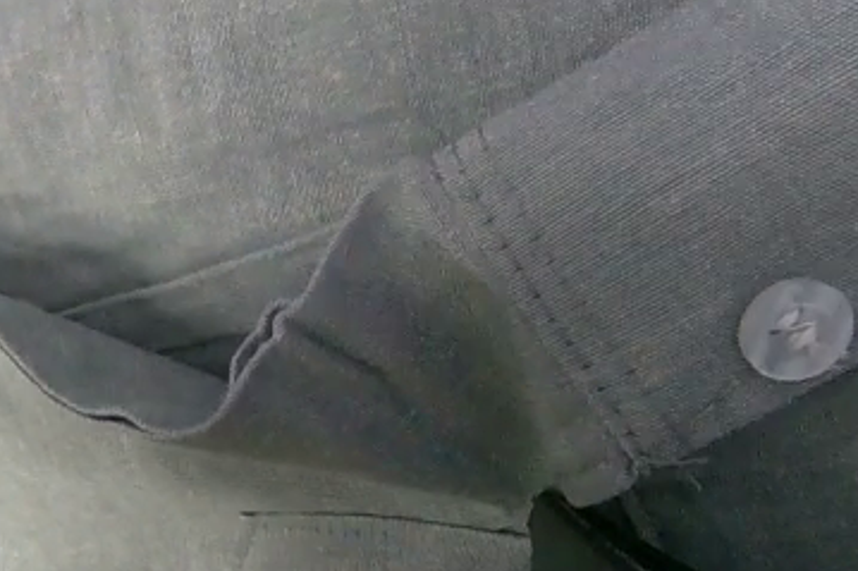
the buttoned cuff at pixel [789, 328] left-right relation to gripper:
right
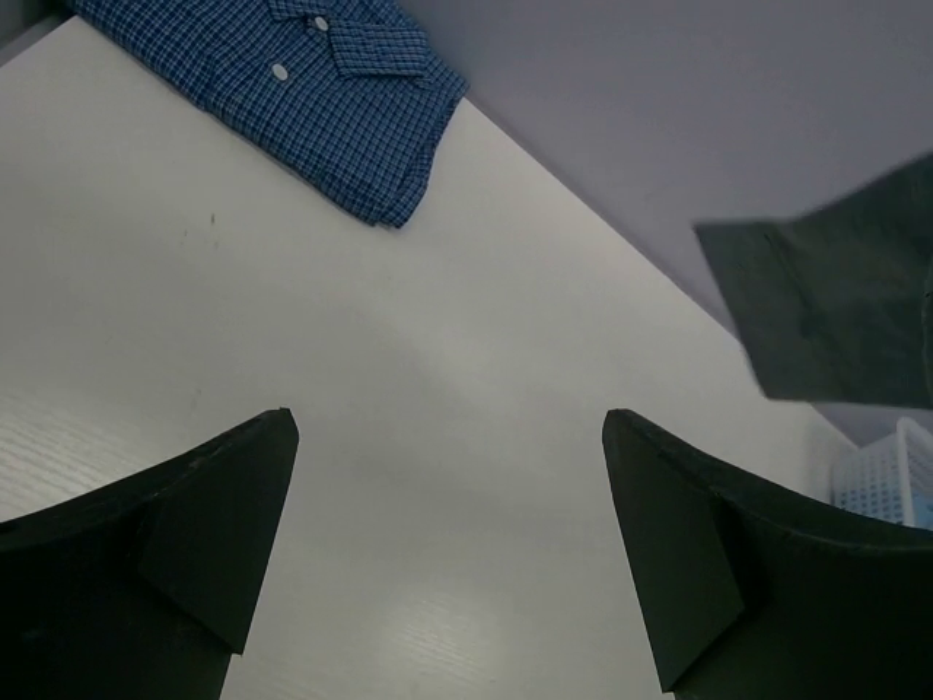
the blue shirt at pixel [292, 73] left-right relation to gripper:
left
